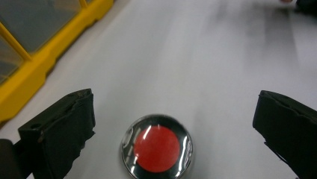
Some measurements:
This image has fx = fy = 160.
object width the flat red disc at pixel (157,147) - 39 millimetres
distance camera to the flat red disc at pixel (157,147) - 140 millimetres
